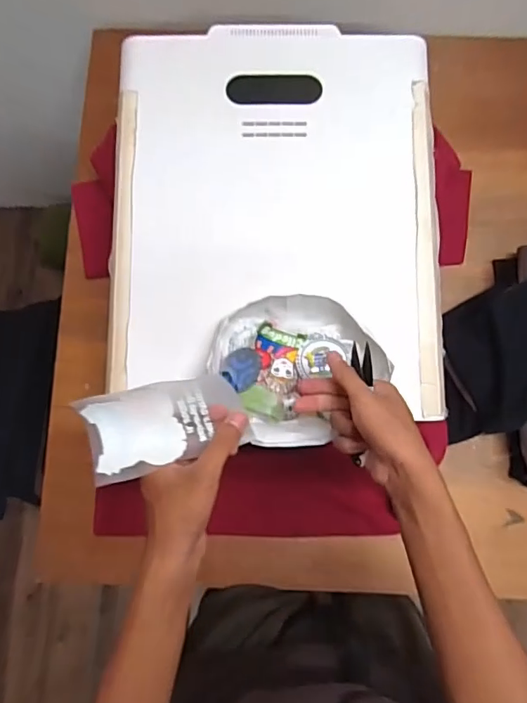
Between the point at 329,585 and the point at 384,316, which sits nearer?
the point at 384,316

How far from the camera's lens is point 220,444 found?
42.3 centimetres

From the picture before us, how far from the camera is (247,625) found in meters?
0.606

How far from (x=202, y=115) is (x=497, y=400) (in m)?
0.550

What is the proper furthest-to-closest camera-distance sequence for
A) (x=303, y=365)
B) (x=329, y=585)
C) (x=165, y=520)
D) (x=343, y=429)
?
(x=329, y=585) > (x=303, y=365) > (x=343, y=429) > (x=165, y=520)

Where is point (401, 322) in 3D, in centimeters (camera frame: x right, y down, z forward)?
(16.7, -3.5, 60.5)

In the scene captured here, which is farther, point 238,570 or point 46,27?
point 46,27

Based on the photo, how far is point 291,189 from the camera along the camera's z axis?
0.638 meters

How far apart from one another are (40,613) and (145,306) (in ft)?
4.105

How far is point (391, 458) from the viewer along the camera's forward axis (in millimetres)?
440

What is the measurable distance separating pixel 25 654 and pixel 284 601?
1154mm

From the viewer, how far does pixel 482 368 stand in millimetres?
721

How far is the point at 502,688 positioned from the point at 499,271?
1.940ft

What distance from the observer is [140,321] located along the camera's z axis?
0.609 m

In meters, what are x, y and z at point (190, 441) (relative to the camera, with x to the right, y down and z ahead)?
(-0.064, 0.080, 0.442)

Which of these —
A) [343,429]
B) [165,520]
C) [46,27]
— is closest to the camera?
[165,520]

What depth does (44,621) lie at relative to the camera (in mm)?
1430

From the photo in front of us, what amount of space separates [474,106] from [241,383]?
23.88 inches

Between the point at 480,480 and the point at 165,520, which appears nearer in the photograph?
the point at 165,520

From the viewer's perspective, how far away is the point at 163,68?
648 millimetres

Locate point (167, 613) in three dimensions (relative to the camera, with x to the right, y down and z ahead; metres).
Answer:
(-0.074, 0.203, 0.388)

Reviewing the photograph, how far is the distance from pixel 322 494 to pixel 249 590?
167mm

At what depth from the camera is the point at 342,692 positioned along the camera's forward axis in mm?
412
